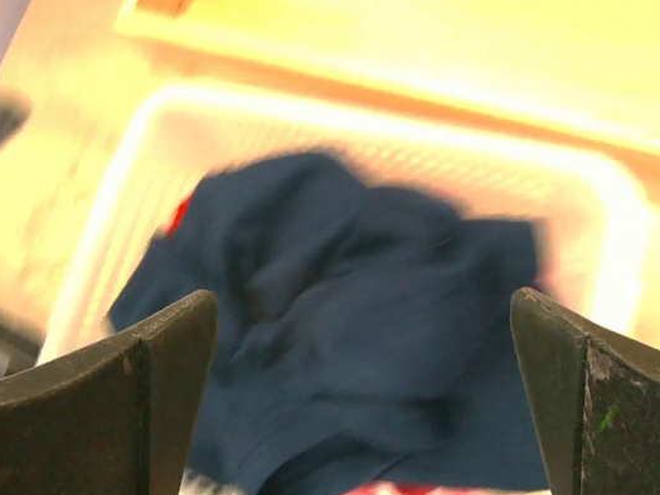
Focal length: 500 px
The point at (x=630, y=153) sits 12 in from the camera.
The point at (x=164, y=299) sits 12 in from the camera.
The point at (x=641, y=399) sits 3 in from the camera.
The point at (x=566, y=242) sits 11 in from the camera.
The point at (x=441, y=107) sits 14 in from the camera.
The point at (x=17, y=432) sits 3 in from the camera.
